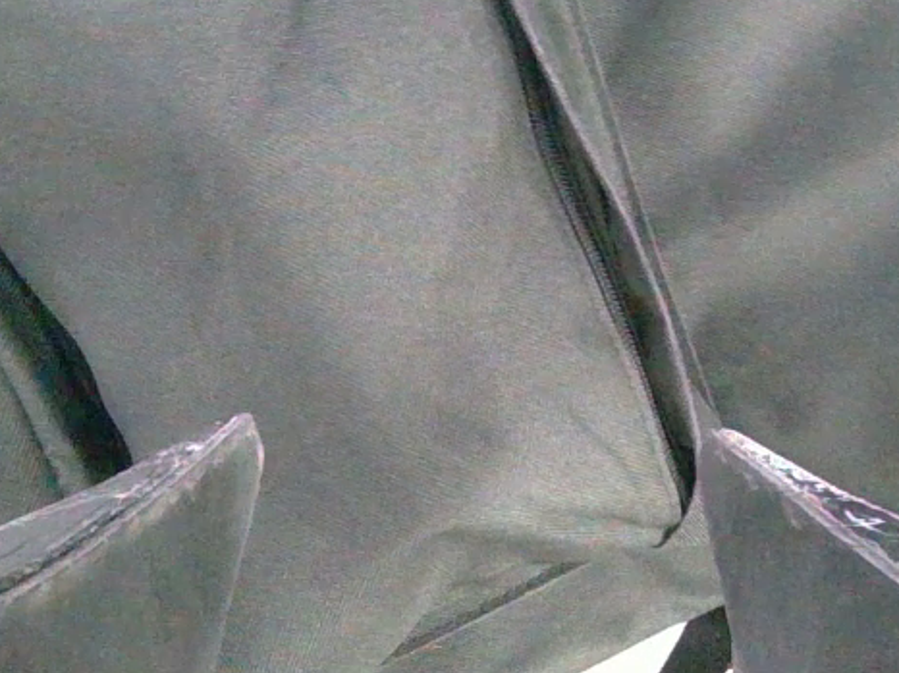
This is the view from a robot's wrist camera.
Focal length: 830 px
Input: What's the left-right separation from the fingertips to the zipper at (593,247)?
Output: right: 3.1 centimetres
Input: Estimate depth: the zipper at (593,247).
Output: 22.2 centimetres
